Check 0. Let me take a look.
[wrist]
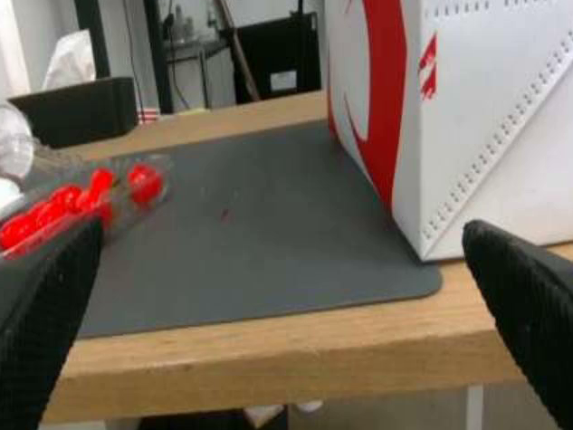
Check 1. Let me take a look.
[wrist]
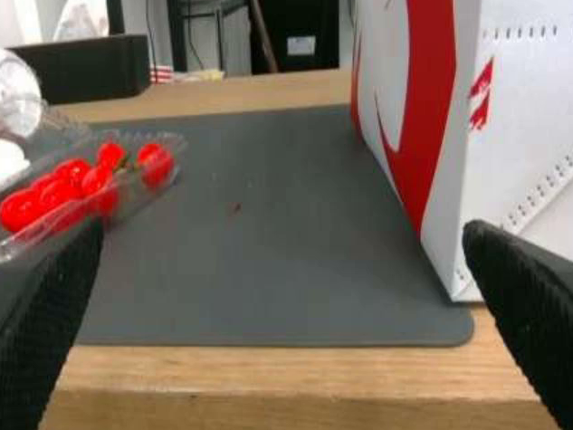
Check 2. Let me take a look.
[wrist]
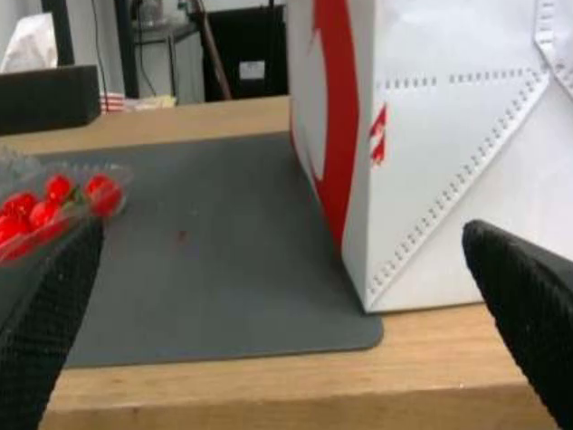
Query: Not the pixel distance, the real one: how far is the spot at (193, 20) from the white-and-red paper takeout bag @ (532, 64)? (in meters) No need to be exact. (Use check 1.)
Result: 1.75m
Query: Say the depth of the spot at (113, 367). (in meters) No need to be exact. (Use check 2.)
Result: 0.22m
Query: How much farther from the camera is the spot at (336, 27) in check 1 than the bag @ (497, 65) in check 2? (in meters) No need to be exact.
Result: 2.47m
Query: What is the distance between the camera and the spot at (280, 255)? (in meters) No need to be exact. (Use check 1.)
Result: 0.27m
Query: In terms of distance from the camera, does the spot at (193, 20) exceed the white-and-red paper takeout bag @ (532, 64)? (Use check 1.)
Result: Yep
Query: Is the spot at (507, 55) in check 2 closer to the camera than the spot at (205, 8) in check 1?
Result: Yep
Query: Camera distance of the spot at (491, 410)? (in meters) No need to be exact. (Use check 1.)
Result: 0.18m
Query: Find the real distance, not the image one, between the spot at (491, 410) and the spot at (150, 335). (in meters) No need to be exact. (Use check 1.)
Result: 0.15m
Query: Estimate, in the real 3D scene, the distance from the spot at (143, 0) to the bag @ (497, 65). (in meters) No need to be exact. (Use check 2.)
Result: 1.97m
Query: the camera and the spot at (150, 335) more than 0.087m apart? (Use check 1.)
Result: Yep
